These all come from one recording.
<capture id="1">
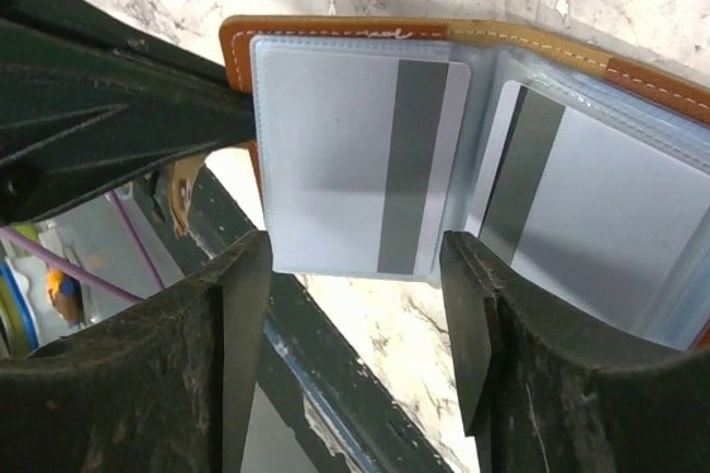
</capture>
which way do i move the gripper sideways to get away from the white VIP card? Left
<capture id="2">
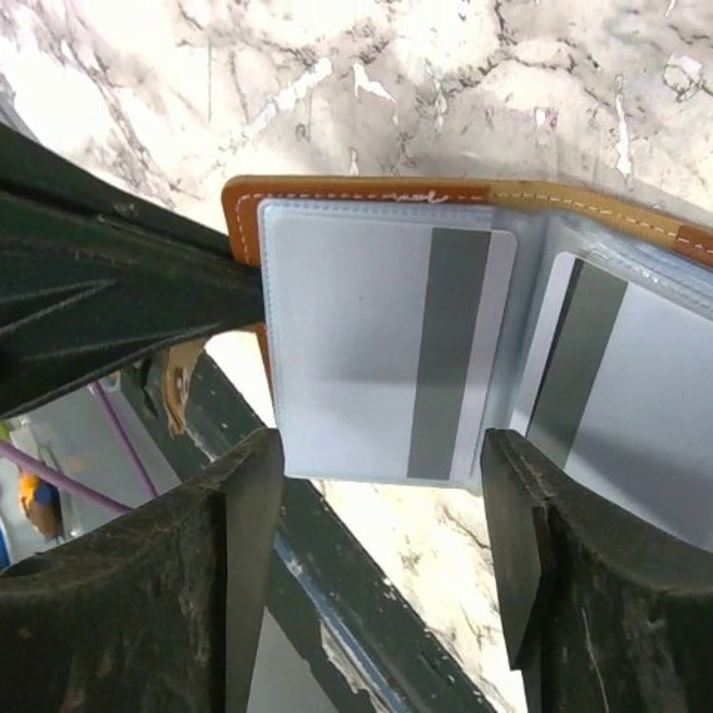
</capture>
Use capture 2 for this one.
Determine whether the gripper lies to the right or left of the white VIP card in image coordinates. Left
